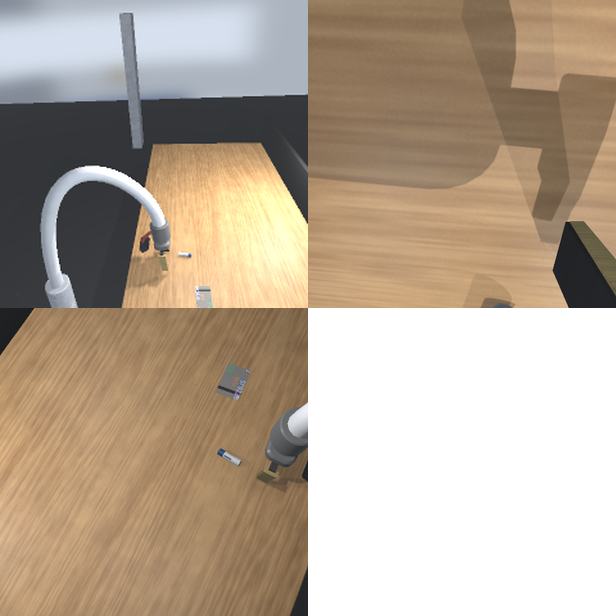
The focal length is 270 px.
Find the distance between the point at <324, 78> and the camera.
7.5cm
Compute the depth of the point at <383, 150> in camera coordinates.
8.7cm
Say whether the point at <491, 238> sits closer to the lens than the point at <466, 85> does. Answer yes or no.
no
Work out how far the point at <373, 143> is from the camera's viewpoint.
8.6cm
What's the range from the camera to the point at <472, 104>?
7.7cm
